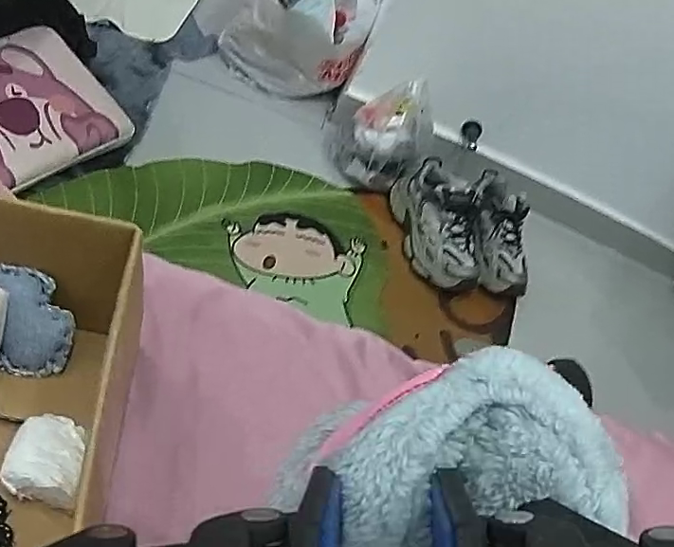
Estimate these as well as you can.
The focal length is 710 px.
does the camera sit more than 700 mm from the green leaf-shaped cartoon floor mat at (x=245, y=217) yes
distance from camera to the point at (x=14, y=480)? roughly 314 mm
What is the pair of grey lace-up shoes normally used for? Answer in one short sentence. They are worn on the feet for walking or exercise.
depth check: the point at (x=598, y=7) vs the point at (x=259, y=73), which is farther the point at (x=259, y=73)
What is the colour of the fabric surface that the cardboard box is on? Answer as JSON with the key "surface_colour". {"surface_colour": "pink"}
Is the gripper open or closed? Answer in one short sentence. The gripper is open, with a gap between its two fingers.
Distance from camera: which is greater, the point at (x=33, y=26) or the pink-sheeted bed at (x=245, y=369)? the point at (x=33, y=26)
